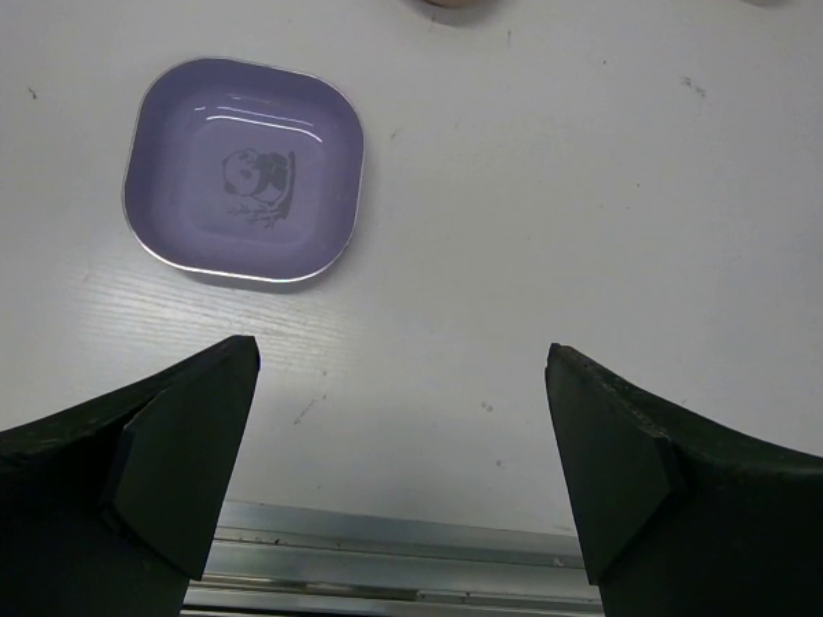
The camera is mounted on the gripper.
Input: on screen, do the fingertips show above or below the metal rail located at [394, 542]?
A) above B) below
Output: A) above
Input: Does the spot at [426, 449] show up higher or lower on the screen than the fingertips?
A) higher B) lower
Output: B) lower
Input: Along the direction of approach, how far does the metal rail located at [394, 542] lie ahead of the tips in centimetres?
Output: 1.9 cm
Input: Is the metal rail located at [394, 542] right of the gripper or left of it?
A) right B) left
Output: B) left
